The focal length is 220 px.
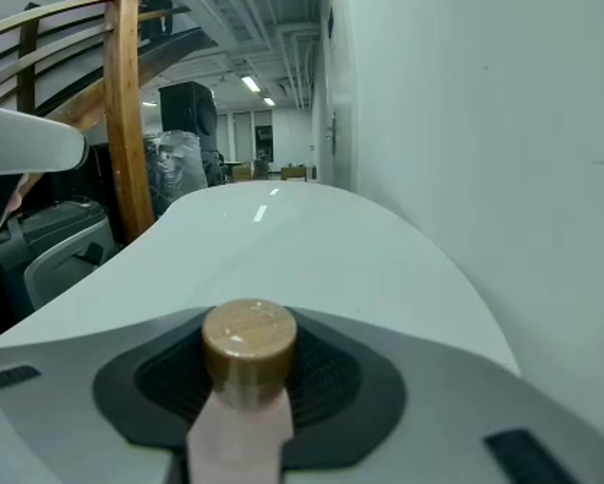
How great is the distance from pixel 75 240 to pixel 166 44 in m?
1.607

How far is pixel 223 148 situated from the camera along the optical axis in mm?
3706

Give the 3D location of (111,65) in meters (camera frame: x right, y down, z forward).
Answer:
(-0.925, -0.870, 0.602)

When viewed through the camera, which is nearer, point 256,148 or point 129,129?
point 129,129

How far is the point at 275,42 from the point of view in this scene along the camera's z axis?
195.7 cm

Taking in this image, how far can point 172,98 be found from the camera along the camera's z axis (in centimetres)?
165.7

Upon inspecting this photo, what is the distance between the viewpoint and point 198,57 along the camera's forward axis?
202.7 centimetres

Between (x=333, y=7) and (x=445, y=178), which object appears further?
(x=333, y=7)

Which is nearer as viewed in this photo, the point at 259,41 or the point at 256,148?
the point at 259,41

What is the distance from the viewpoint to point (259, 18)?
1405 mm

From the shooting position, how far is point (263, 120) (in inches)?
145.71

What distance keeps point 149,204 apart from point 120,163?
289 millimetres

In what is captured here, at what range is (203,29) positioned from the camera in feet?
4.734

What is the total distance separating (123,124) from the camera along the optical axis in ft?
2.448

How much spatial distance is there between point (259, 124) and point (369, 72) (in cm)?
372.5

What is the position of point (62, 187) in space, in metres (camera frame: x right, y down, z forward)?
(-1.169, -0.222, 0.658)

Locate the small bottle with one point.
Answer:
[244,405]

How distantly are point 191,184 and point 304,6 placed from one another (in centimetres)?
206.4
